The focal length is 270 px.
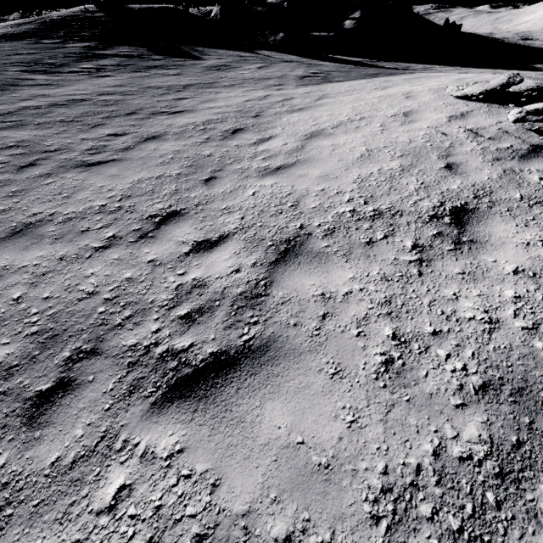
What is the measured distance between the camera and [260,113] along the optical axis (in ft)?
27.3

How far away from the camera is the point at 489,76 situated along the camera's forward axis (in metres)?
7.58

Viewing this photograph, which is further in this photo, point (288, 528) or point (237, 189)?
point (237, 189)

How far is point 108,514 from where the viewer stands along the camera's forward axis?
5.82 feet

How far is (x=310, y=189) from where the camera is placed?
4477 mm

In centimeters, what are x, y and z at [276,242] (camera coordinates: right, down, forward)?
(6, -39, 363)

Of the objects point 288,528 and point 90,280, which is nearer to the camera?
point 288,528

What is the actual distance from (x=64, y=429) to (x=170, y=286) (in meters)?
1.61

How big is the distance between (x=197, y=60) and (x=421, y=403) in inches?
802

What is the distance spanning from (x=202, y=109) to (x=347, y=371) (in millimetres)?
9543

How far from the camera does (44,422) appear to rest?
222 cm

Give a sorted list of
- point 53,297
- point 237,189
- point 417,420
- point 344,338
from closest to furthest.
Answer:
point 417,420 → point 344,338 → point 53,297 → point 237,189

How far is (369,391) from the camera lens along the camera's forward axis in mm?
2096

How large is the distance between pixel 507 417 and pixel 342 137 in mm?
5578

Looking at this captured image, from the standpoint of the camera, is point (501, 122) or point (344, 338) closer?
point (344, 338)

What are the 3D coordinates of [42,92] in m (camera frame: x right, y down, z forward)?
(-8.55, -6.68, 10.15)

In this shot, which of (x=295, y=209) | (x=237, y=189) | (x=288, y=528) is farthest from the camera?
(x=237, y=189)

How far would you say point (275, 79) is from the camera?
12.5 metres

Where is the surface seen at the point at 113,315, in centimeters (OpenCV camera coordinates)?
(-174, 48, 298)

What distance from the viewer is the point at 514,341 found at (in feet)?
7.27

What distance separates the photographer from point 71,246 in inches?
152

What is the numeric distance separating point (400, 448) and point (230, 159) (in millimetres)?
5705

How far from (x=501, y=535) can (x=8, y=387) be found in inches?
149
